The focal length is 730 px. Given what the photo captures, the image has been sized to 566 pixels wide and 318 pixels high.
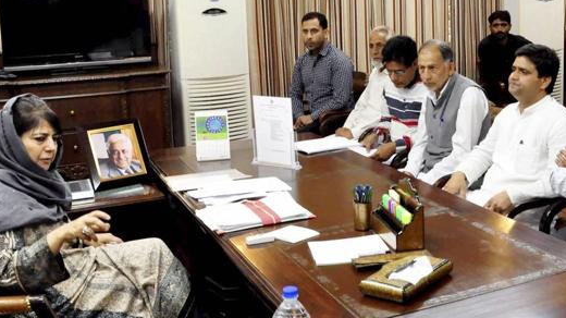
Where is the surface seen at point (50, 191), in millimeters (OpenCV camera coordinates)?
(-727, 101, 2278)

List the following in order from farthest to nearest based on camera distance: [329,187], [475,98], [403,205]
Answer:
[475,98] → [329,187] → [403,205]

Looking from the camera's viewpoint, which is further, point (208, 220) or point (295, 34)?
point (295, 34)

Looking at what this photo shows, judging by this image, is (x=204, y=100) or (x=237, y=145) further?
(x=204, y=100)

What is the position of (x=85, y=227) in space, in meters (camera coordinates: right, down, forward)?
(-0.56, 0.19, 2.06)

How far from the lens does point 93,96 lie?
15.0 feet

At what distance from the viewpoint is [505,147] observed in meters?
3.06

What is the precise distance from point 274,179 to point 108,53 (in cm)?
239

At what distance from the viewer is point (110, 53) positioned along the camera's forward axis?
15.8 ft

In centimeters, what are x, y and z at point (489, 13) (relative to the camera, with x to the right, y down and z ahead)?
(181, -127, 636)

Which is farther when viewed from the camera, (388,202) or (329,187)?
(329,187)

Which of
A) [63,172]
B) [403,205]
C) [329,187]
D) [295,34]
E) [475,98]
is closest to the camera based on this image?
[403,205]

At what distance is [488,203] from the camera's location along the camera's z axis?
2880 millimetres

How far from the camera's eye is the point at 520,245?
2.01 meters

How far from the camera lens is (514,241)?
6.72ft

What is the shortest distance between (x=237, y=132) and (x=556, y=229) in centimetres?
278

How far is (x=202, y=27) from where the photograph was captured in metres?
4.85

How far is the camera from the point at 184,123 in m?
5.07

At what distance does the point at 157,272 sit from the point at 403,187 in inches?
32.3

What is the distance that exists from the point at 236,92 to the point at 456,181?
232 cm

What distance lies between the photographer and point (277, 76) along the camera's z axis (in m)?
5.59

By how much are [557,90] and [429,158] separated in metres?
3.42

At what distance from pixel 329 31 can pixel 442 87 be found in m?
2.45
